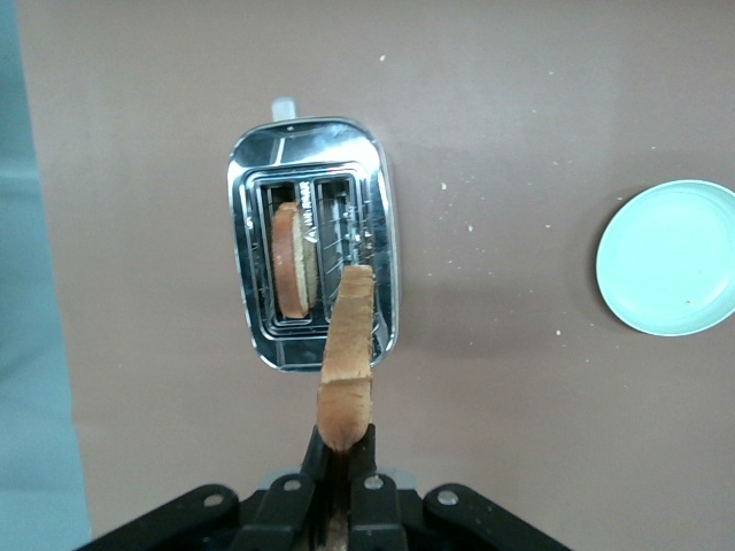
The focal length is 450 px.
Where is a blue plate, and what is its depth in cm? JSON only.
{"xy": [667, 246], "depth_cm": 56.4}
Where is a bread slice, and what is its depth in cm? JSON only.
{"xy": [294, 253], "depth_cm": 38.6}
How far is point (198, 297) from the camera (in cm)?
63.7
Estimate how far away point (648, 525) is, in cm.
65.1
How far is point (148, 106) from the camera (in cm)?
58.9
